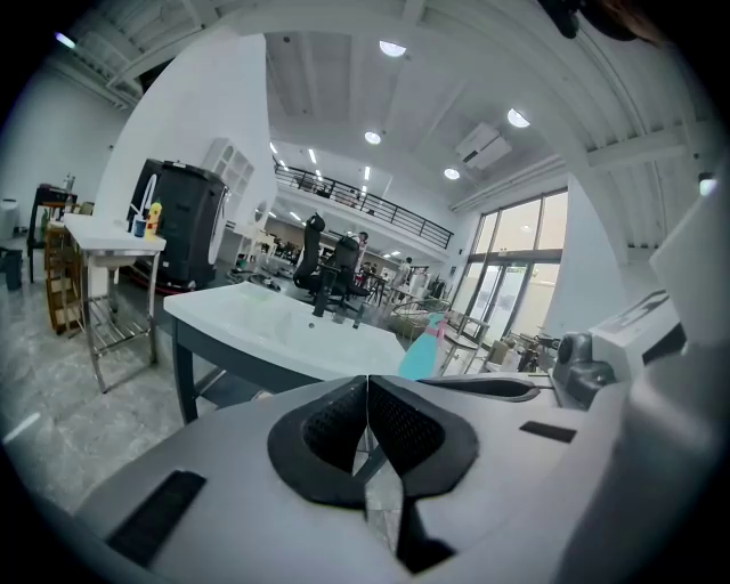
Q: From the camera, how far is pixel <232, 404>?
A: 0.440 m, roughly.
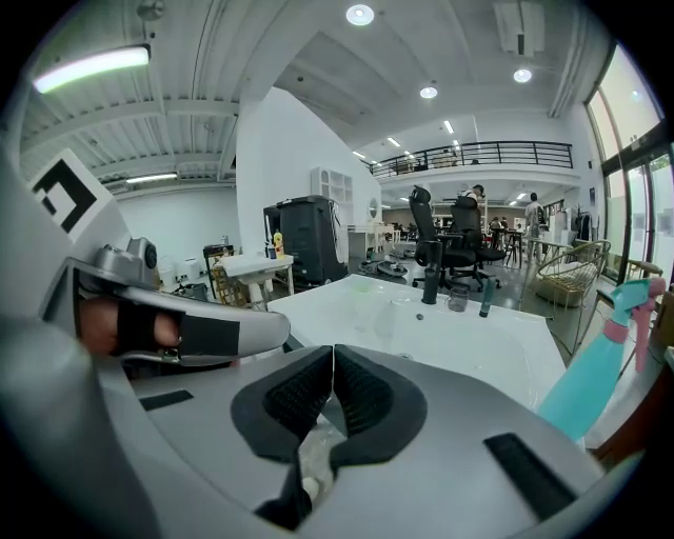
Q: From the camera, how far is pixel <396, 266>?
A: 2.133 m, roughly.
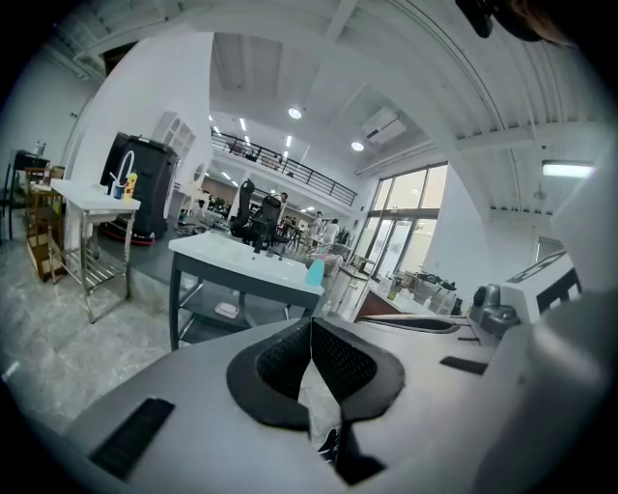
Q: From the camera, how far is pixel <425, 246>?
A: 3.421 m, roughly.
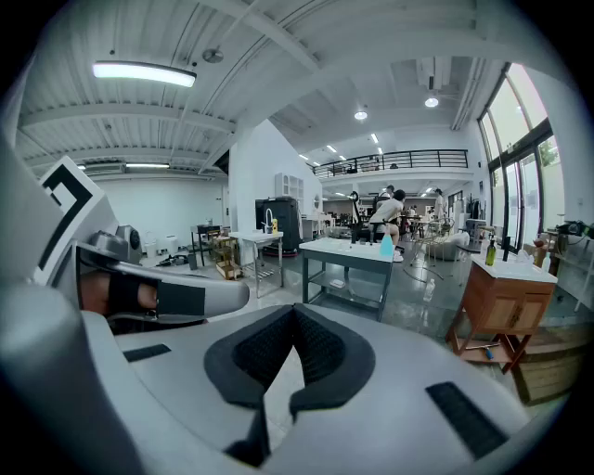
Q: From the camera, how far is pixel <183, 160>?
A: 3.351 m, roughly.
